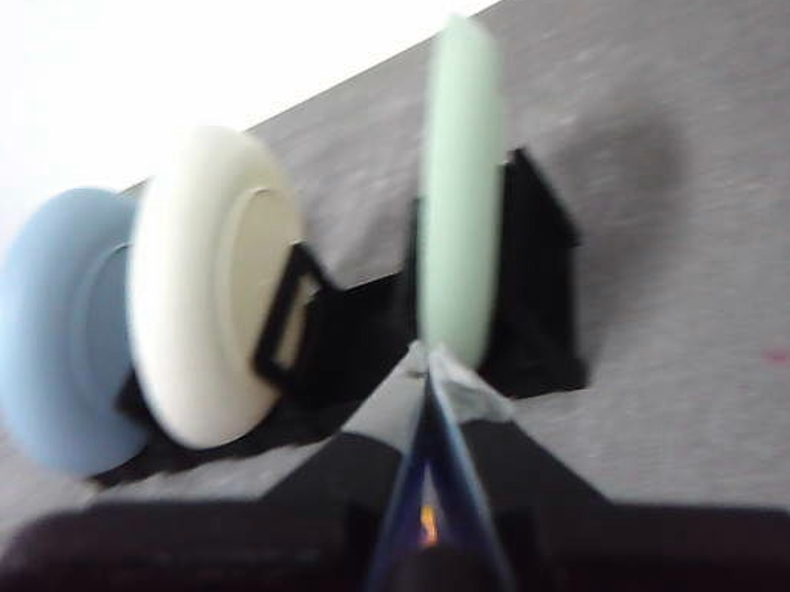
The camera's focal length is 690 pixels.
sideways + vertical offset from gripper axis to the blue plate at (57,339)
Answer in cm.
left 22.4cm and down 13.9cm
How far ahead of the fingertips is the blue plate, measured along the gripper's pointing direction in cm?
approx. 25.3cm
